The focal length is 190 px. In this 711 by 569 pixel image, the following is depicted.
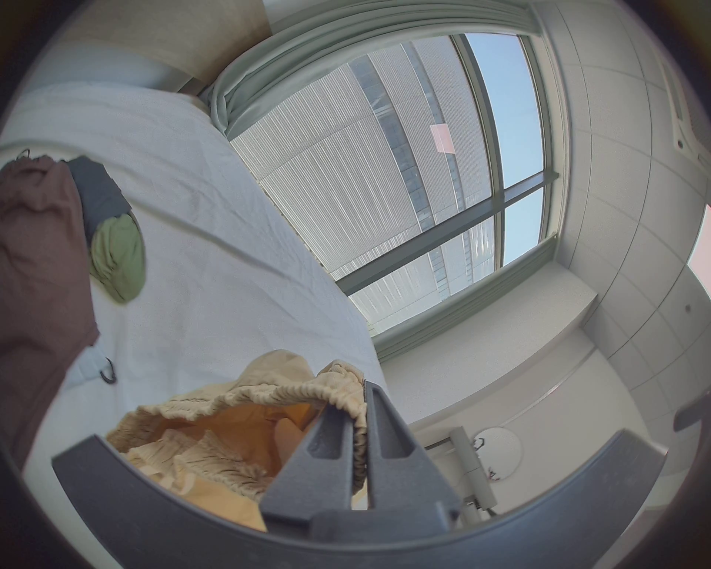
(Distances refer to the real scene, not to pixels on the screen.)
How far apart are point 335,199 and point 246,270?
2.989 feet

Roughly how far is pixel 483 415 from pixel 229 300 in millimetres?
2760

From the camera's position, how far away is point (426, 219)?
1.48 m

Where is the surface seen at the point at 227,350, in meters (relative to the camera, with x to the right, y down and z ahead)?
(-0.246, 0.128, 0.324)

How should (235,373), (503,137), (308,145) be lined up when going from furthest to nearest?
(503,137) → (308,145) → (235,373)

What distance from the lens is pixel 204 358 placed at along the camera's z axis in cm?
26.8

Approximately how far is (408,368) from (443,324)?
62.8 centimetres

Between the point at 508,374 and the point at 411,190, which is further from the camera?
the point at 508,374

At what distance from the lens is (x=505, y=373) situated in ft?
5.03

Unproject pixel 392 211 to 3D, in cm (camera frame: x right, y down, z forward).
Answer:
(28.9, -54.8, 137.4)

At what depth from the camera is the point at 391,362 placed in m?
2.13

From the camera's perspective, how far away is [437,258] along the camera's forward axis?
164.2cm

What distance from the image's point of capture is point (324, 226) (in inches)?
52.05

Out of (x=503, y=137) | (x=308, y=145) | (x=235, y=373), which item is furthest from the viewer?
(x=503, y=137)

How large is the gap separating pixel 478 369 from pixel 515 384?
0.84 meters

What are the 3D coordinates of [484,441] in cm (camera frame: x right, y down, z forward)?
(151.6, 180.8, 154.3)

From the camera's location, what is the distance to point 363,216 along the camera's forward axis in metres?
1.35

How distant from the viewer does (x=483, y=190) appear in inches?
55.62

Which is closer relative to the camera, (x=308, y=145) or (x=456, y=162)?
(x=308, y=145)

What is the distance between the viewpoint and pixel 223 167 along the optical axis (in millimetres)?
608

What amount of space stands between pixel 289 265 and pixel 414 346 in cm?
180.9

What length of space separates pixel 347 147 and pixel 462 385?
2.27 metres

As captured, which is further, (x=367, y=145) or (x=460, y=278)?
(x=460, y=278)
